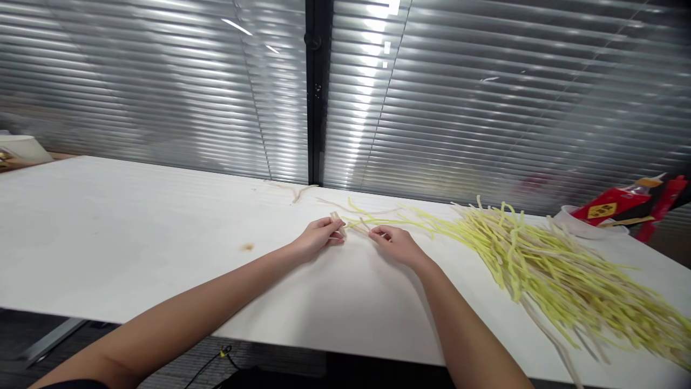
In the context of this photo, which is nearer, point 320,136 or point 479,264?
point 479,264

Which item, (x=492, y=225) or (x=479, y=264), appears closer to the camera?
(x=479, y=264)

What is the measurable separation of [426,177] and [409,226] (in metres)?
0.281

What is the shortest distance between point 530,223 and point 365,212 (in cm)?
52.9

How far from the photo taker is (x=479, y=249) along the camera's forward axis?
402 millimetres

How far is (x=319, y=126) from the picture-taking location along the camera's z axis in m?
0.447

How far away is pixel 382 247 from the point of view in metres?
0.326

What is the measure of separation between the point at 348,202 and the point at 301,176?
224mm

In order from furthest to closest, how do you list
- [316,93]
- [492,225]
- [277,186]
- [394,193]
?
[394,193], [277,186], [492,225], [316,93]

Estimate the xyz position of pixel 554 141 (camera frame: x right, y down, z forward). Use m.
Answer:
(0.565, -0.189, 0.472)

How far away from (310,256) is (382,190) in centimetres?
41.7

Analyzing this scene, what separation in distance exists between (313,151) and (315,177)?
0.118 m

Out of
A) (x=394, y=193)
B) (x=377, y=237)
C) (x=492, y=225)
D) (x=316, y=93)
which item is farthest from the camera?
(x=394, y=193)

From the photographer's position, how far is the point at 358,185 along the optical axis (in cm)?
63.2

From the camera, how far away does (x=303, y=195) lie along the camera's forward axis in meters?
0.520

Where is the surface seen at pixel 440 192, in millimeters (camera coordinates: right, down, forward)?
(331, -3, 634)

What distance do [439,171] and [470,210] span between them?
0.623 ft

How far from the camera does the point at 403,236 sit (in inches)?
12.52

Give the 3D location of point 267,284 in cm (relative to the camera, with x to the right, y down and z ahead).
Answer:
(-12.6, 18.1, 25.3)

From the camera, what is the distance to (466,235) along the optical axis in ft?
1.413

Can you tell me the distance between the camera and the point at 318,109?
1.372 ft

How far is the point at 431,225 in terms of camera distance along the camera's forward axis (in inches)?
17.81
